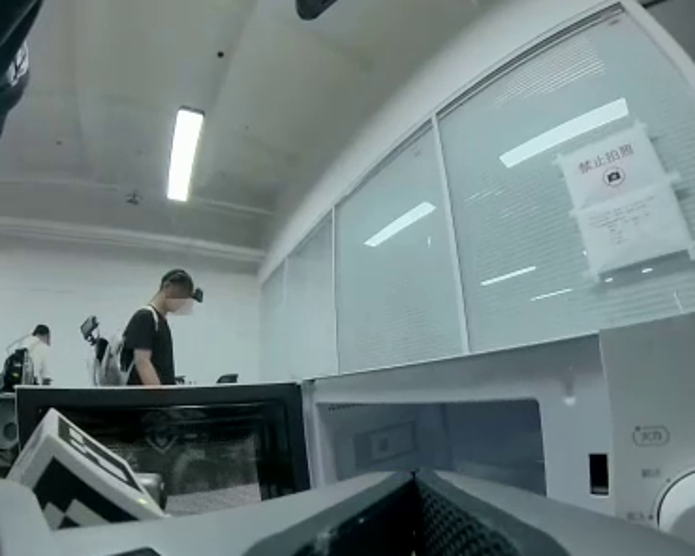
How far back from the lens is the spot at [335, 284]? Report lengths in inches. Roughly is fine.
84 inches
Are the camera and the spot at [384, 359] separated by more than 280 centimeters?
no
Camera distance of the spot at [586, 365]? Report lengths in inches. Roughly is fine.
4 inches
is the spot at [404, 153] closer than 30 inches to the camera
no
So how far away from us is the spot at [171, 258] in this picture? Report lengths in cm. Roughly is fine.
381 centimeters
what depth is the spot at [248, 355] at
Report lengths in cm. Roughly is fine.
381 centimeters
